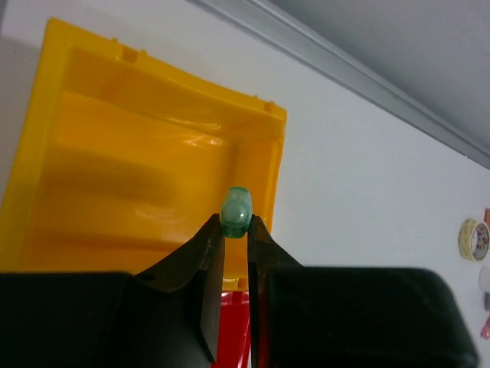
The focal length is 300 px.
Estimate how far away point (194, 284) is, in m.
0.068
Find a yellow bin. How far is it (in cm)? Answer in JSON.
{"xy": [135, 146], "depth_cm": 22.1}
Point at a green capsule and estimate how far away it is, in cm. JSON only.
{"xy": [235, 215], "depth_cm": 13.0}
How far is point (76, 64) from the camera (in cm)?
15.1
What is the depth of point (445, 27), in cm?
31.5
